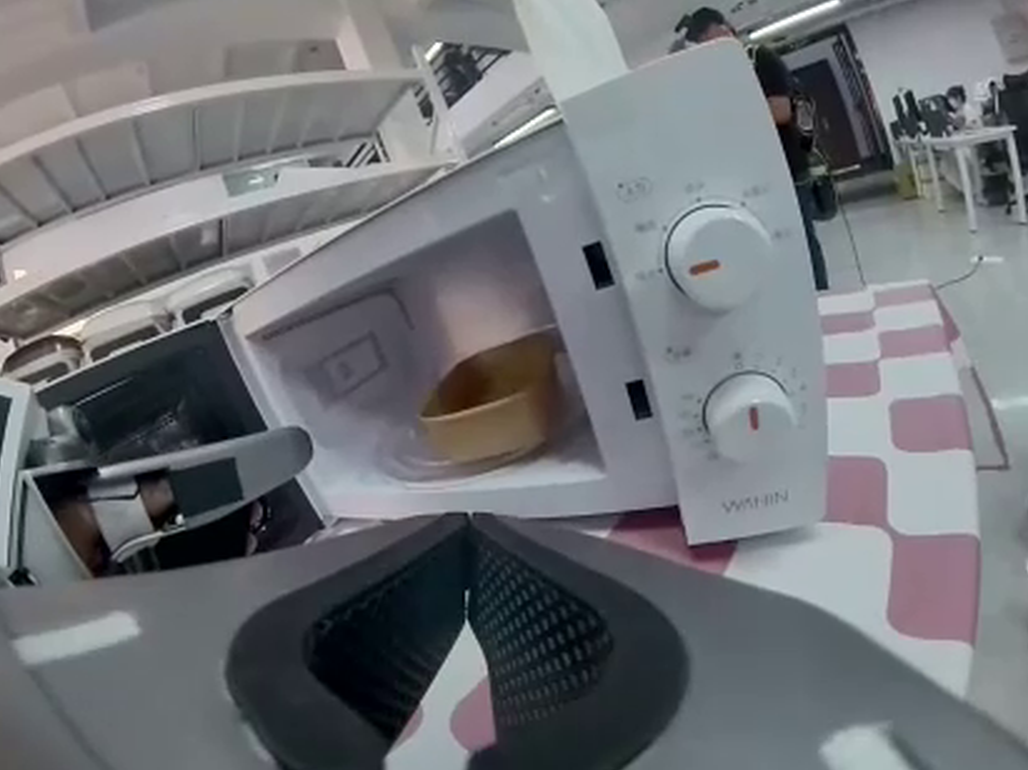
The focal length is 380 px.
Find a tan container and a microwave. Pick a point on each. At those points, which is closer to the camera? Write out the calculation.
Tan container: pixel (496, 406), depth ≈ 27.0 cm
Microwave: pixel (636, 231), depth ≈ 14.5 cm
Compare the depths: 14.5 < 27.0
Closer to the camera: microwave
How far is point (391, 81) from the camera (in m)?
1.434
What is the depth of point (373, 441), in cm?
42.1
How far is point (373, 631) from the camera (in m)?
0.065
